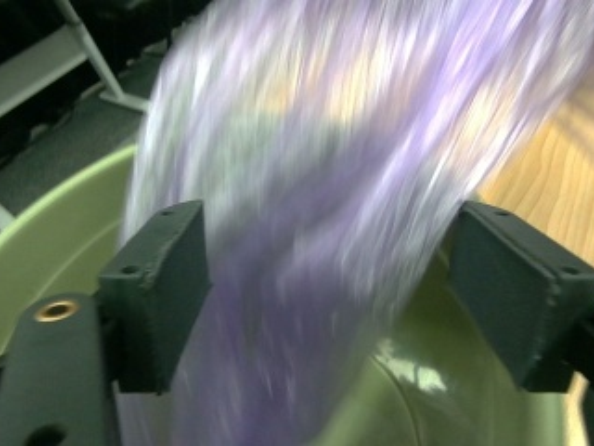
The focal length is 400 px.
Operator: camera to point (51, 363) longer than camera to point (80, 73)? (Y/N)
Robot: N
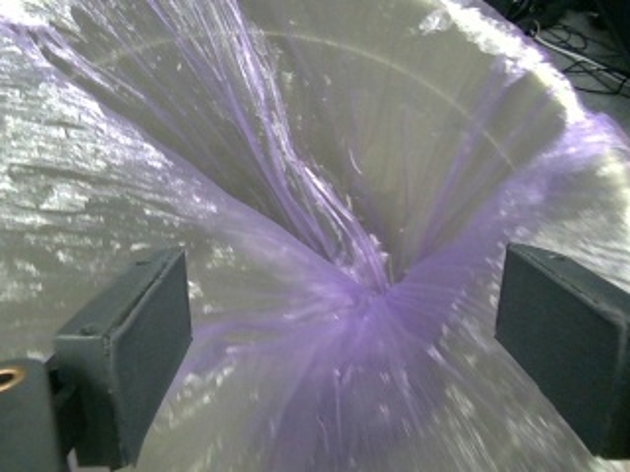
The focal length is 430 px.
Operator: camera to point (247, 44) longer than camera to point (526, 174)? (Y/N)
Robot: Y
